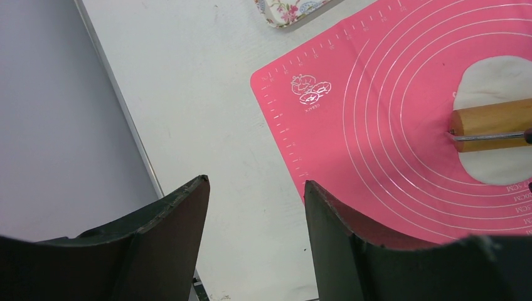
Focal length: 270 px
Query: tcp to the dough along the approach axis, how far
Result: The axial distance from the jaws to the dough is 5.3 inches.
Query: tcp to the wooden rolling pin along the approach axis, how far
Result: The axial distance from the jaws to the wooden rolling pin is 3.7 inches.
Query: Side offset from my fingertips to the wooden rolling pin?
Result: To line the gripper up with the wooden rolling pin, it needs to move 8.4 inches to the right.
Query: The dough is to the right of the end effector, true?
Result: yes
